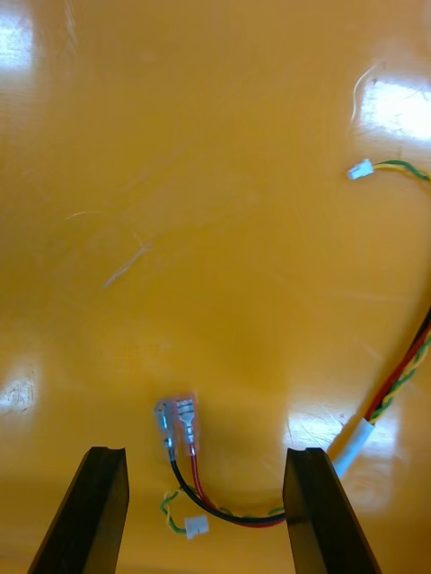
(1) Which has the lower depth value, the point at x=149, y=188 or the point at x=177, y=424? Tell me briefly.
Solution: The point at x=149, y=188 is nearer.
